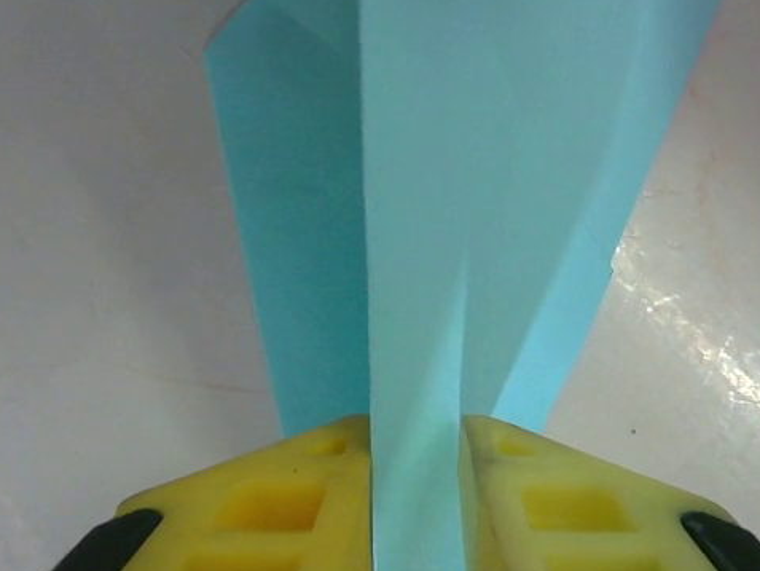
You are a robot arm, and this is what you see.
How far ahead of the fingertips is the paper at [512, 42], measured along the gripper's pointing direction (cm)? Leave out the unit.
8.1
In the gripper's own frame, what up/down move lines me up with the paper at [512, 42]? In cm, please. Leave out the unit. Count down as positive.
-4.4
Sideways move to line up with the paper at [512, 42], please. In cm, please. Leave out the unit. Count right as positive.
2.0
